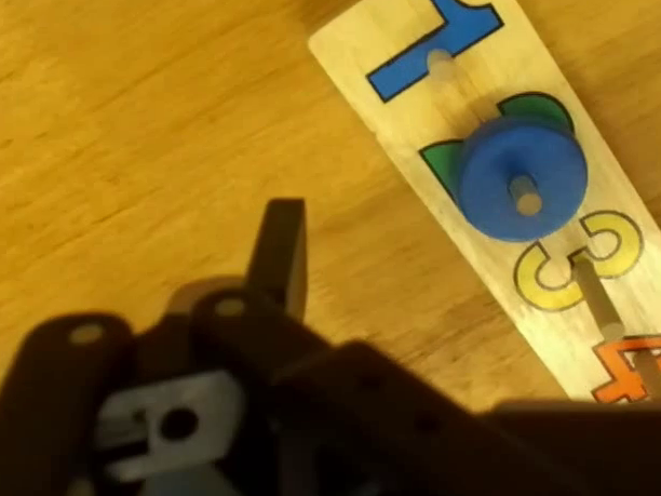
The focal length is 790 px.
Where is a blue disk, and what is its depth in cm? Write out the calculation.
Position in the image: (515, 147)
Edges: (457, 175), (587, 183)
Size in the image = √((587 - 457)² + (183 - 175)²) = 130 px
Actual size ≈ 3.7 cm
Distance from the camera = focal length · actual size / size in the image = 790 · 3.7 / 130 = 22.5 cm
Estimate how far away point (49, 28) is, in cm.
21.9
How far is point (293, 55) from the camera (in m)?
0.22
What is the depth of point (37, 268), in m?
0.25
